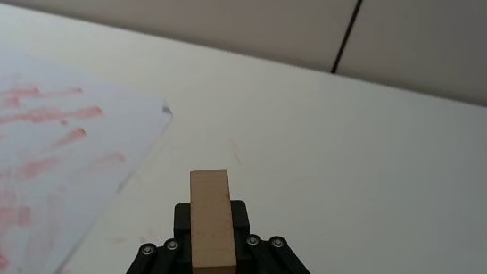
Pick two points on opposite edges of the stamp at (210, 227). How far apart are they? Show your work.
Actual size ≈ 1.8 cm
Opposite edges: (190, 228), (233, 226)
Apparent size = √((233 − 190)² + (228 − 226)²) = 43 px
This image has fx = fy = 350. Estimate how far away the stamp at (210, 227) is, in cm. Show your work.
Distance = focal length × actual size / apparent size = 350 × 1.8 / 43 = 14.7 cm
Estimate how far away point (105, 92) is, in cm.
32.7
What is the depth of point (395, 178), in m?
0.271
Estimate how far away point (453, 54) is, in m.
0.310
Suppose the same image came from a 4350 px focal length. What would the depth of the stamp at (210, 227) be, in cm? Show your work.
Distance = focal length × actual size / apparent size = 4350 × 1.8 / 43 = 182.1 cm
